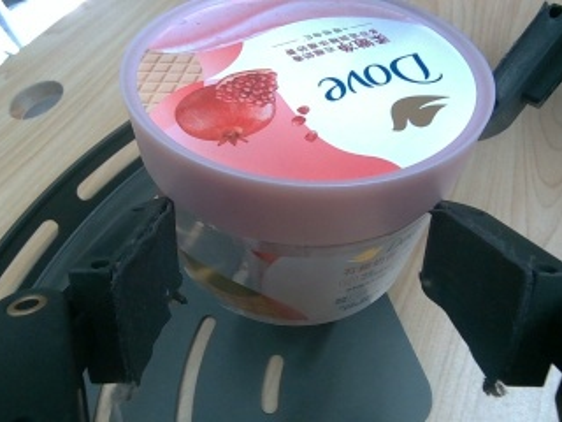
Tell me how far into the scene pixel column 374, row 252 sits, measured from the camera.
8.8 centimeters
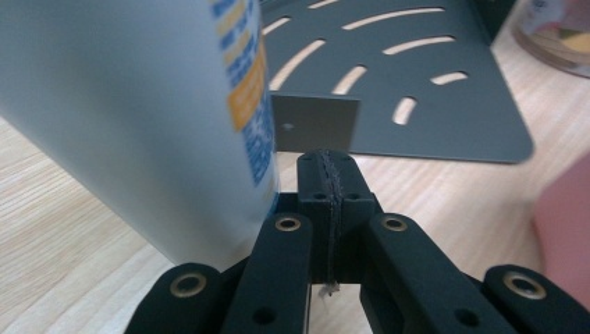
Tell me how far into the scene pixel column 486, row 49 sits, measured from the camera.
21.0 centimeters
